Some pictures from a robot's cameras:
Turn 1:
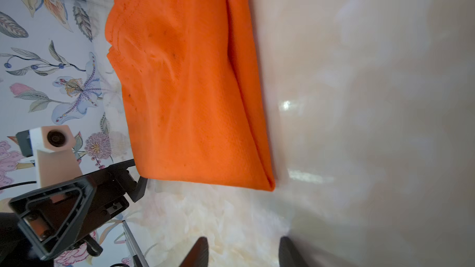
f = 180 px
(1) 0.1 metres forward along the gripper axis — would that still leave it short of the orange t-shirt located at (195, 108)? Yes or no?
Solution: no
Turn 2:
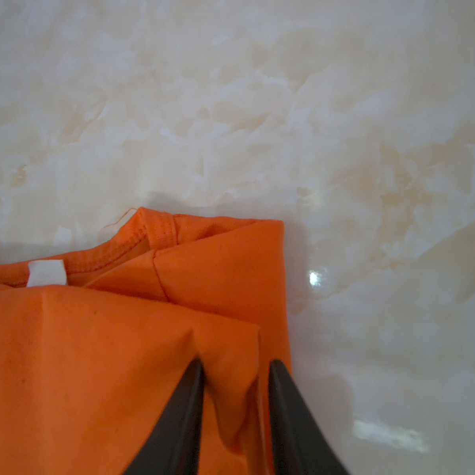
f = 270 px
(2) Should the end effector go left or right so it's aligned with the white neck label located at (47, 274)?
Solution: That's left.
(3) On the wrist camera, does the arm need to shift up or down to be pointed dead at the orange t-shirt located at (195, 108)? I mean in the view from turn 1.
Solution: Camera frame says up.
